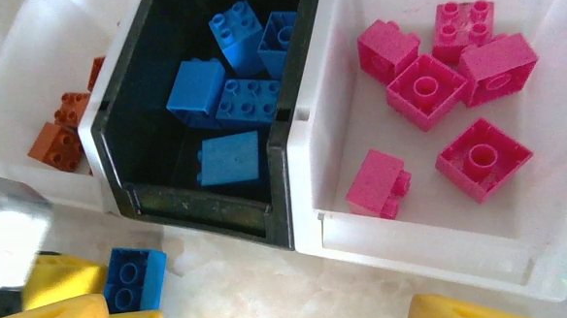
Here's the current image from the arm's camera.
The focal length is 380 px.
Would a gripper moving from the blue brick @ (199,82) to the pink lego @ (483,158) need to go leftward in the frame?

no

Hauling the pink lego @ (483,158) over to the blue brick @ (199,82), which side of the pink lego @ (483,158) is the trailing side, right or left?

right

